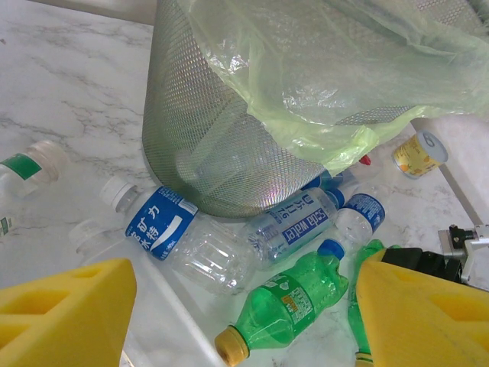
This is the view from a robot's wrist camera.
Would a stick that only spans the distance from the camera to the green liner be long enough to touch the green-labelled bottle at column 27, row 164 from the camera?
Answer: no
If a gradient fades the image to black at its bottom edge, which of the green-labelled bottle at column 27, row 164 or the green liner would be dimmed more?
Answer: the green-labelled bottle
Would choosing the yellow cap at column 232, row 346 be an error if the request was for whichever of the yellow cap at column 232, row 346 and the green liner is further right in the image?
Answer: yes
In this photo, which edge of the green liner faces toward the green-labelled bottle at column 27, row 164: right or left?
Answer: left
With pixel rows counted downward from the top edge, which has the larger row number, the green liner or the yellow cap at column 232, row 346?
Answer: the yellow cap
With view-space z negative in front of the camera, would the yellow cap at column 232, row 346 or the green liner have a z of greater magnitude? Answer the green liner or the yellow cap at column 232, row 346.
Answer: the yellow cap
